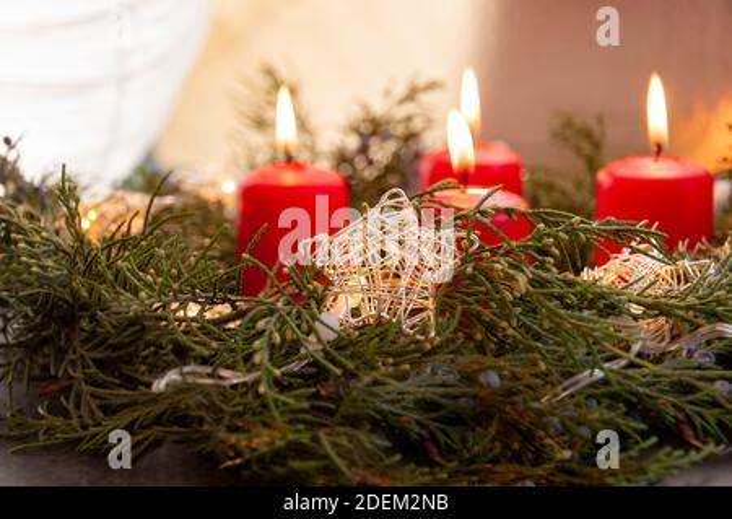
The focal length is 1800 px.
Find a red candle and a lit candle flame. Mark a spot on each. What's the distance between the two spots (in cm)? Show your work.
Red candle: at (285, 204), depth ≈ 77.1 cm
Lit candle flame: at (656, 114), depth ≈ 83.2 cm
Offset across the image ≈ 17.4 cm
Depth offset = 83.2 − 77.1 = 6.1 cm
Distance = √(offset across the image² + depth offset²) = √(17.4² + 6.1²) = 18.4 cm
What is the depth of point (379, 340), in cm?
66.3
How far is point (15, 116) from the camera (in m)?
1.090
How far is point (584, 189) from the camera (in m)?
0.968
